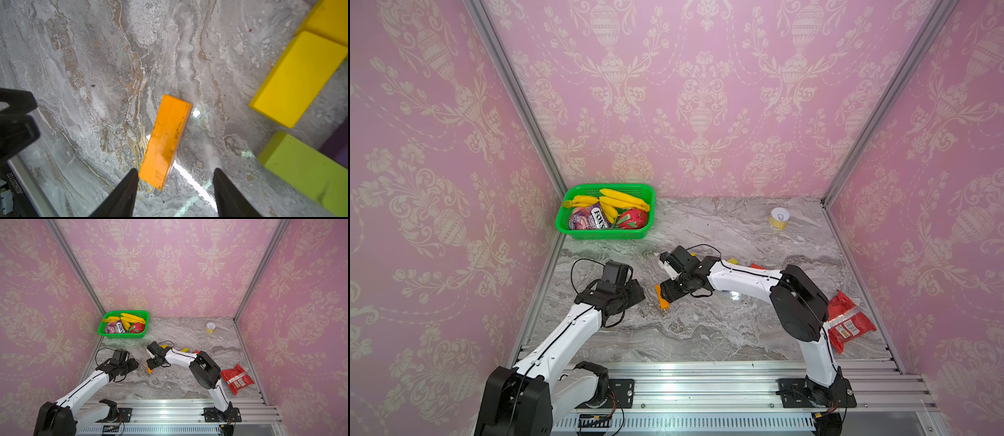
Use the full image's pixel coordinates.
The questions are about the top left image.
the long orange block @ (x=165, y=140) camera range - 5 in
